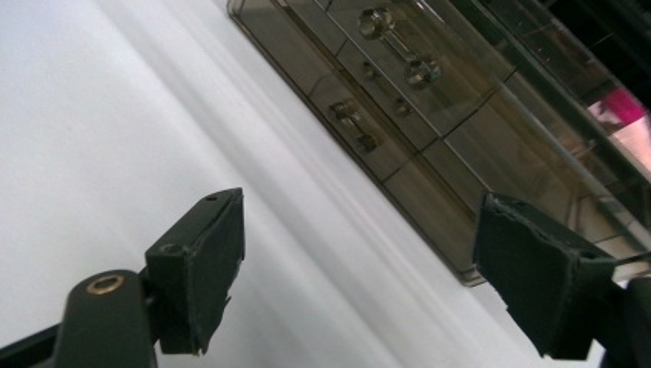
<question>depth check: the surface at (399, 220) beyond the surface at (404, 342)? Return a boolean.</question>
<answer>true</answer>
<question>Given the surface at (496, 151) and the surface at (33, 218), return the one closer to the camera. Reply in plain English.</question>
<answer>Looks like the surface at (33, 218).</answer>
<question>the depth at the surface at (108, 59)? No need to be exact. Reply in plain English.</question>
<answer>The camera is 16 cm from the surface at (108, 59).</answer>
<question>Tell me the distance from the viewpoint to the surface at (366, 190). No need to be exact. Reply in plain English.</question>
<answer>Roughly 20 cm from the viewpoint.</answer>
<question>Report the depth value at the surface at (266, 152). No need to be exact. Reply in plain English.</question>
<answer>Around 18 cm.</answer>
